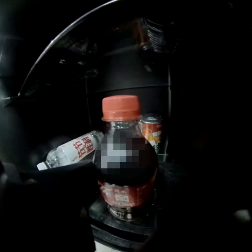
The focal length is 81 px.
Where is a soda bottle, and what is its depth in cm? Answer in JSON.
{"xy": [124, 163], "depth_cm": 6.1}
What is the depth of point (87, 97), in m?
0.30
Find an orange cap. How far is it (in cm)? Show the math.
Location: (121, 108)
Edge pixels: (102, 108), (140, 108)
Apparent span = 140 - 102 = 38 px
Real span: about 3.1 cm
Distance from the camera = focal length * real span / apparent span = 81 * 3.1 / 38 = 6.6 cm
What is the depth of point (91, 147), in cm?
25.4
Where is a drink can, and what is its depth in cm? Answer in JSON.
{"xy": [152, 128], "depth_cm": 20.7}
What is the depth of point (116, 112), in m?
0.06
